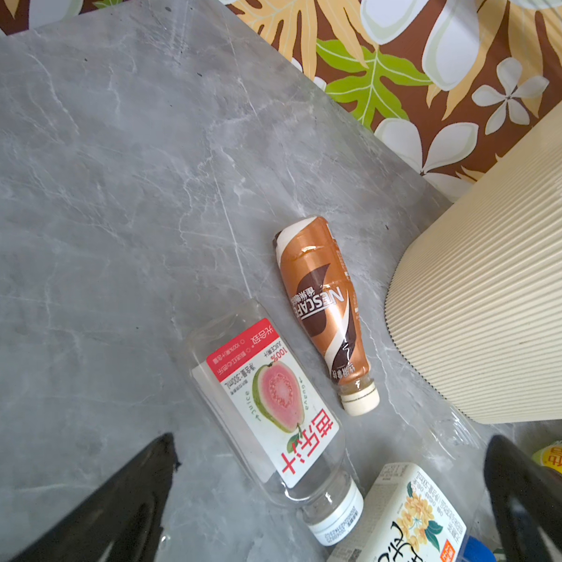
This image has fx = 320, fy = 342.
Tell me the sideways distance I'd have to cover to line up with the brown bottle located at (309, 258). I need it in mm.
15 millimeters left
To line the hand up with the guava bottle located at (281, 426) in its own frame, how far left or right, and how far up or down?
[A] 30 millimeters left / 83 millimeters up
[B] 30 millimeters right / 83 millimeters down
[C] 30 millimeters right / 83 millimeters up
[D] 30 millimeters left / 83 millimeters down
D
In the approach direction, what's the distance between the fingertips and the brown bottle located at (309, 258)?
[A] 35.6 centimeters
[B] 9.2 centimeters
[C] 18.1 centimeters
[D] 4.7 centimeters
C
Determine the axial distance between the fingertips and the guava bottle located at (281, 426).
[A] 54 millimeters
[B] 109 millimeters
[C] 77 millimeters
C
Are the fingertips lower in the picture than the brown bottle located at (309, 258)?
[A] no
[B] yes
B
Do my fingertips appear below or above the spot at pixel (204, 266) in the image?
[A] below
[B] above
A
